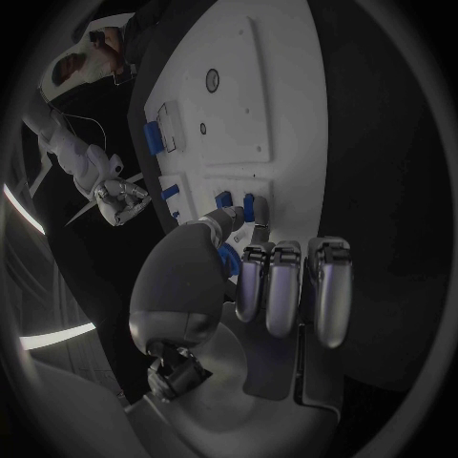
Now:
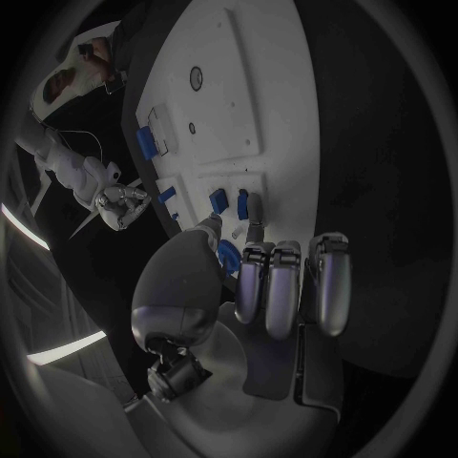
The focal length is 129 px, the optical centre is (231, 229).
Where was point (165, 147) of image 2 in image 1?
[173, 144]
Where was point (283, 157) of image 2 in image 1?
[292, 168]
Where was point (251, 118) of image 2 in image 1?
[264, 127]
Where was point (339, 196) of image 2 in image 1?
[341, 208]
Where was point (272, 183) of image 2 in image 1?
[279, 190]
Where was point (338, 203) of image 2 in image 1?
[340, 216]
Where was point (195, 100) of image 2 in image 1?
[209, 101]
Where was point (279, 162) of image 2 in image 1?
[287, 172]
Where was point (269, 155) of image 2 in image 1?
[278, 163]
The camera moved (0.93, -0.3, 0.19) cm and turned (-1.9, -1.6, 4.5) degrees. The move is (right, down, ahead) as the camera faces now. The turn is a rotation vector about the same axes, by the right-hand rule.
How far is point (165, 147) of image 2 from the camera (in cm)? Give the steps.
Match in image 1: (173, 144)
Lens distortion: too large to triangulate
Depth ≈ 18.4 cm
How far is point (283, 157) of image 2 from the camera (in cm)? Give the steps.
Match in image 1: (292, 168)
Lens distortion: too large to triangulate
Depth ≈ 10.1 cm
